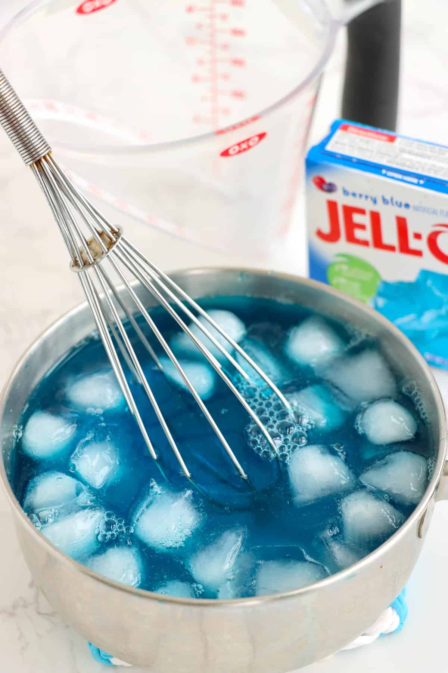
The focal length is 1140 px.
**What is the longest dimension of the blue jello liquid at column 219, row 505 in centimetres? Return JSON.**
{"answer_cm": 16.6}

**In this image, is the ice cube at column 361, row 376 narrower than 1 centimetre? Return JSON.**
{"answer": false}

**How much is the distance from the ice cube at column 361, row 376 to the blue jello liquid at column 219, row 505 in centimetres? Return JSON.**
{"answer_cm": 9.1}

